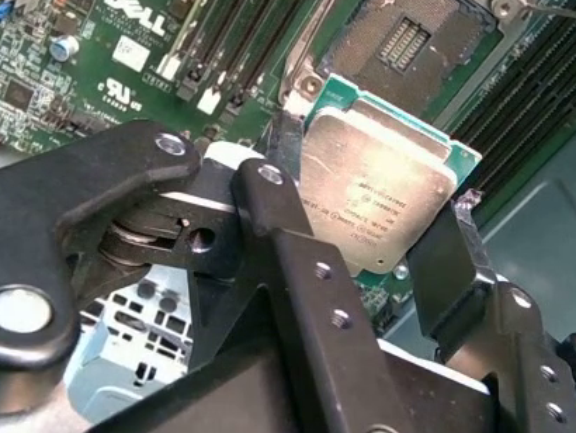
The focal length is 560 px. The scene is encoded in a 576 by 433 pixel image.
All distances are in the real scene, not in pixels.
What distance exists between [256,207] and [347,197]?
5.2 cm

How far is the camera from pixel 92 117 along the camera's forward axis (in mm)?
261

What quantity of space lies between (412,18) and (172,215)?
16.3 centimetres

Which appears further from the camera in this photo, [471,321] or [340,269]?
[471,321]

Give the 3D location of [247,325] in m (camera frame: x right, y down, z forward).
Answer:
(-0.006, 0.017, 0.089)

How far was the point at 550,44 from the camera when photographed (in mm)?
225

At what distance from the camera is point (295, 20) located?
0.229 m

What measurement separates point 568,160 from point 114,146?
0.218m

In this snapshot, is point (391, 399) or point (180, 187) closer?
point (391, 399)

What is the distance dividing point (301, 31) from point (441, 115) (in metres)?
0.073

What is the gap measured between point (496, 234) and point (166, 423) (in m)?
0.242

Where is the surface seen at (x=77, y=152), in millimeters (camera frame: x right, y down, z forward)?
(-33, -10, 89)

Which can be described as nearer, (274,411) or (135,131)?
(274,411)

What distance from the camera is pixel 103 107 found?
10.20 inches

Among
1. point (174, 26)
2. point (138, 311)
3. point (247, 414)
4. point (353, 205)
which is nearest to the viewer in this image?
point (247, 414)

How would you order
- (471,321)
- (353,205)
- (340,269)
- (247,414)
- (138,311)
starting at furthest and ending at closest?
(138,311) > (353,205) > (471,321) > (340,269) > (247,414)

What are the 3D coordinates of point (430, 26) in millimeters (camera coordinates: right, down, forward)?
(58, -78, 224)

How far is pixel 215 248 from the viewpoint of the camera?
10.5cm

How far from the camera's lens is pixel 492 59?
0.231 meters

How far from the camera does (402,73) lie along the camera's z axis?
0.236 m

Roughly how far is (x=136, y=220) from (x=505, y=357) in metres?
0.069

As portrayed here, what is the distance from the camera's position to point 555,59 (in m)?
0.228

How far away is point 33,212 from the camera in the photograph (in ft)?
0.242
